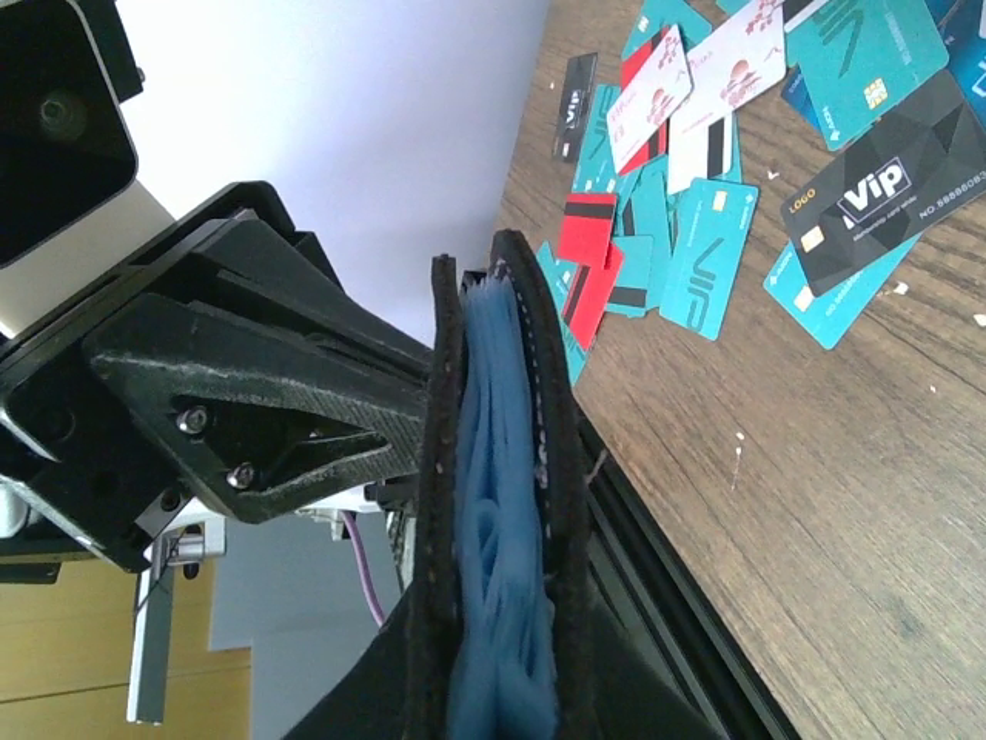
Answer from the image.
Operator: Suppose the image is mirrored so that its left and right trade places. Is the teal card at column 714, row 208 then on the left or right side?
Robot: left
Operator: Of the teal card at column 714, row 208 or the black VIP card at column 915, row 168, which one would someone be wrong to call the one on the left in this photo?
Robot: the black VIP card
